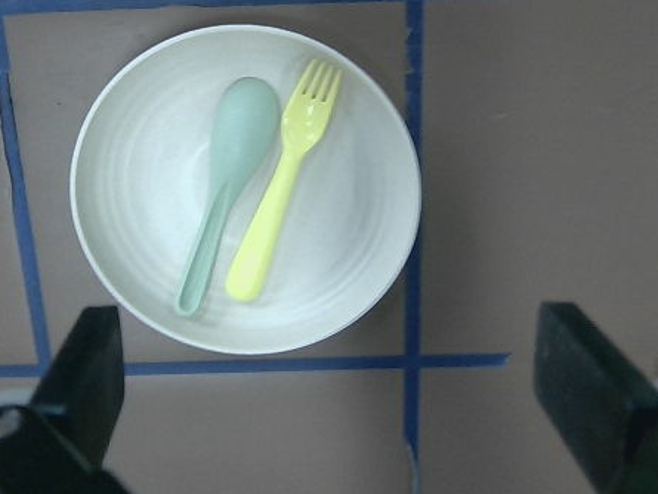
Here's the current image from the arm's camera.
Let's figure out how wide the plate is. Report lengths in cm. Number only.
20.3

